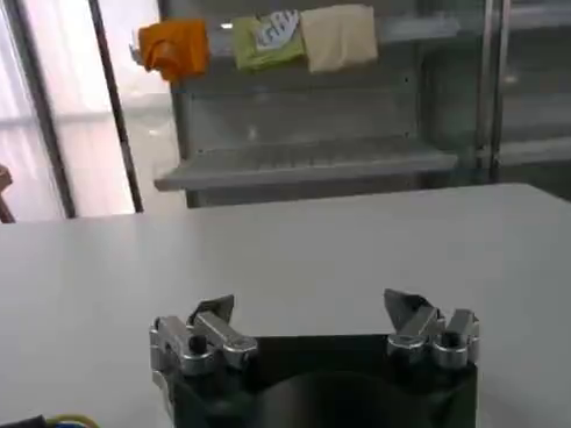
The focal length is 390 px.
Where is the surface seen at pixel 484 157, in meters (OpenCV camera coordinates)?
(0.528, -0.149, 0.998)

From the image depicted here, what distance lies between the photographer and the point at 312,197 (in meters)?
1.517

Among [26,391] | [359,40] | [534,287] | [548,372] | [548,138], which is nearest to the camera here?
[548,372]

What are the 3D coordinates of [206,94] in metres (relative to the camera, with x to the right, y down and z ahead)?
(-0.293, -0.442, 1.451)

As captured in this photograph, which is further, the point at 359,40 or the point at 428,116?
the point at 428,116

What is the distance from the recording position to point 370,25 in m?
1.017

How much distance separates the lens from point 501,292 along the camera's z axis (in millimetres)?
311

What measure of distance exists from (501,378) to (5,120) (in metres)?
2.195

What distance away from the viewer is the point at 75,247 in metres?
0.513

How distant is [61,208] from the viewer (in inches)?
74.82

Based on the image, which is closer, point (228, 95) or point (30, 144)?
point (228, 95)

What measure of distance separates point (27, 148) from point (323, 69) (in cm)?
153.8

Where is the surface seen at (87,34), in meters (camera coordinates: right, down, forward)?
(-0.829, -0.753, 1.655)

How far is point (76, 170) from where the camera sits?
6.039 feet

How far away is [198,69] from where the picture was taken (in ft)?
3.465

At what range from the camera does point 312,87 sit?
4.665ft

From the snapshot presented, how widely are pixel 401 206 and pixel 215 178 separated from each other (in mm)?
711

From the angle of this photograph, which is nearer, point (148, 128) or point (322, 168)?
point (322, 168)

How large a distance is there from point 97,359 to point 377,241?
0.977 feet

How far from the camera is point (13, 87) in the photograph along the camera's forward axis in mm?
1767

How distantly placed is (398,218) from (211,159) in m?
0.979

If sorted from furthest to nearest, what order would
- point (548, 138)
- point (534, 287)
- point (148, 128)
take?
point (148, 128) > point (548, 138) > point (534, 287)

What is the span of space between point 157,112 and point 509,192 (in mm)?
1503
